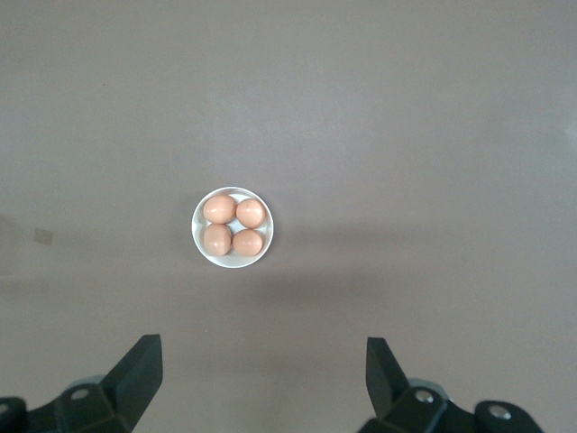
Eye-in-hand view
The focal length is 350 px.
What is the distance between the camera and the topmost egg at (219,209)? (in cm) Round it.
50
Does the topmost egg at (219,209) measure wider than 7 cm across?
nope
